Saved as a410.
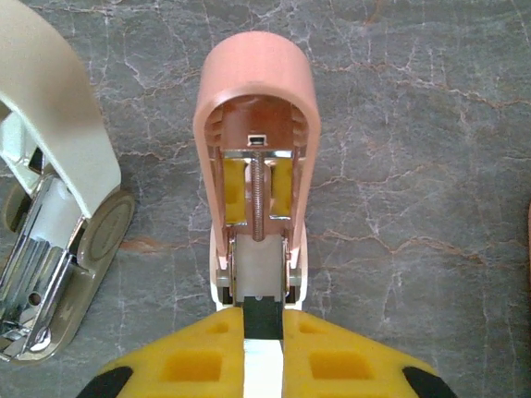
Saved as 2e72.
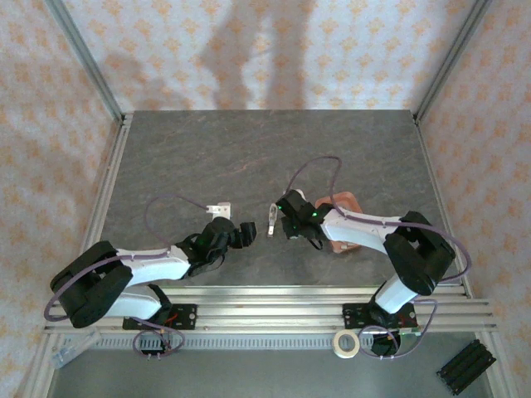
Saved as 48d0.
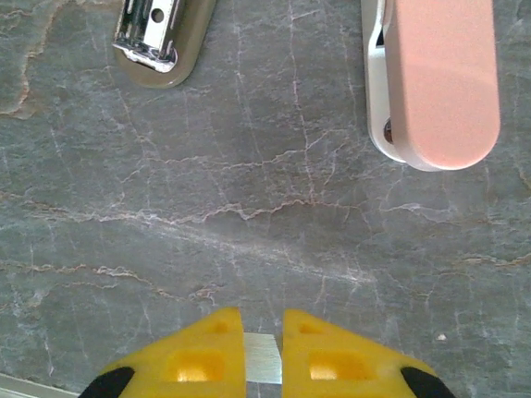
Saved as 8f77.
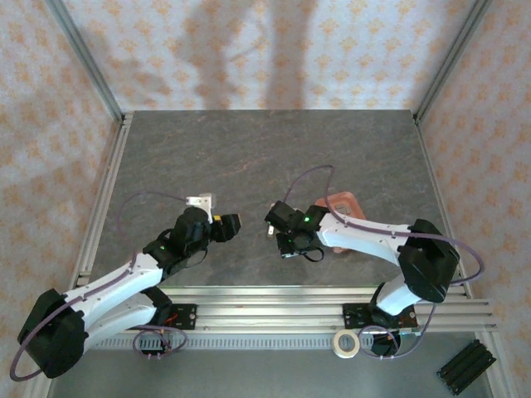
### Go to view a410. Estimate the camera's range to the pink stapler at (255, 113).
7.1 centimeters, roughly.

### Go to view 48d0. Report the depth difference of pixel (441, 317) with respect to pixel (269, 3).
2.3 centimeters behind.

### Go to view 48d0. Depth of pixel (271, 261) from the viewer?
About 14.2 centimeters.

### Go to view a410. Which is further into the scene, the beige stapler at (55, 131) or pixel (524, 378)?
Pixel (524, 378) is further.

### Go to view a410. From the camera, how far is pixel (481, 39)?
Around 12.6 centimeters.

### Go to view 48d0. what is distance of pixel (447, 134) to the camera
Estimated at 8.5 centimeters.

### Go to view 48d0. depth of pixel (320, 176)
Roughly 13.2 centimeters from the viewpoint.

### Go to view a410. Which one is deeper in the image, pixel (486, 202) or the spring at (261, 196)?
It's pixel (486, 202).

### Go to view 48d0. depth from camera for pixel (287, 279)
It's roughly 14.4 centimeters from the lens.

